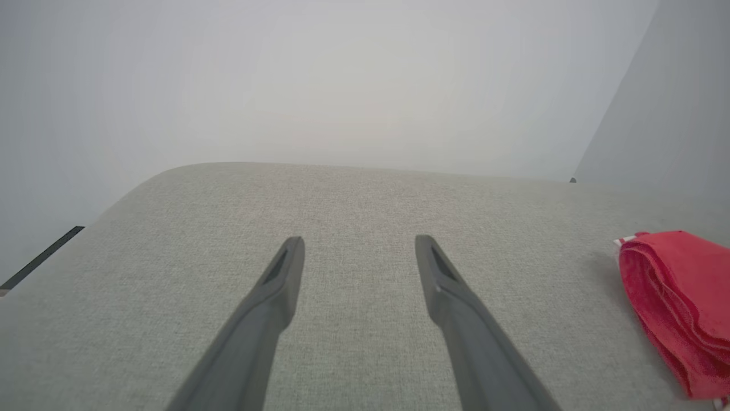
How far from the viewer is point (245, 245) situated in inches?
10.80

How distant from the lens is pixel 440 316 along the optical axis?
7.8 cm

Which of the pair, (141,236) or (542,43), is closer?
(141,236)

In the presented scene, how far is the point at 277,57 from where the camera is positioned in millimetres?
583

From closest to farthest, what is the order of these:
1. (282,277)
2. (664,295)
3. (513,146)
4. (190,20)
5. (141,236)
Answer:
(282,277) < (664,295) < (141,236) < (190,20) < (513,146)

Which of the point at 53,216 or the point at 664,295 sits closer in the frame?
the point at 664,295

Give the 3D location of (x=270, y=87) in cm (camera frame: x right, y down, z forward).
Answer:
(-20.9, -23.8, 61.3)

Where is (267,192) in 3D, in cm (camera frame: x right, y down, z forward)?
(-12.7, -0.3, 36.3)

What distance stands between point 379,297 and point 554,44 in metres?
0.648

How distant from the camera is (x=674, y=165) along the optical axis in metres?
0.504

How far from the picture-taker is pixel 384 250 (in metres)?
0.272

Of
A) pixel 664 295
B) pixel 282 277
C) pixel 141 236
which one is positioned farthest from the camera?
pixel 141 236

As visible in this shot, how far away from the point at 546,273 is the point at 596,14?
0.600 meters

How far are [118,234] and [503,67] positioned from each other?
2.339 ft

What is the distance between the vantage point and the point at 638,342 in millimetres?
204

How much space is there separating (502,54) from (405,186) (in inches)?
16.25

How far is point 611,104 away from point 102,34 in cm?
117.6

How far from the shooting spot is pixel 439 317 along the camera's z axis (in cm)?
7.9

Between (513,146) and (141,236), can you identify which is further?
(513,146)

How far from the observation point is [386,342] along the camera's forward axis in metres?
0.196

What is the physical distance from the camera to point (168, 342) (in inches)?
7.43

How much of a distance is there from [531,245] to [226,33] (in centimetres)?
65.5

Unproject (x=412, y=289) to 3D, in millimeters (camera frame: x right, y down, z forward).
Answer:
(40, 79, 234)
